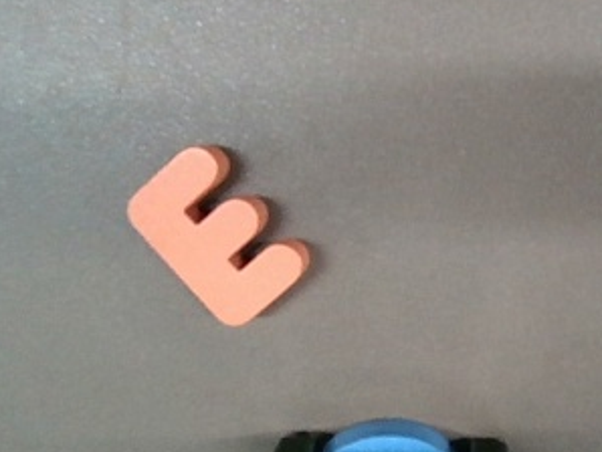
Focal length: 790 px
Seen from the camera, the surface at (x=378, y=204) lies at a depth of 15.0 centimetres.
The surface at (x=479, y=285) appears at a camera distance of 14.8 centimetres.
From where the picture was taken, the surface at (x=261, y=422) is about 16.3 centimetres away.
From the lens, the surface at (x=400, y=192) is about 14.8 centimetres away.
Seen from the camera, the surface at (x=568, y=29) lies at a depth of 13.6 centimetres.
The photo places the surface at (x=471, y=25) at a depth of 14.0 centimetres.
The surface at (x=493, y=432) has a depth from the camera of 15.3 centimetres.
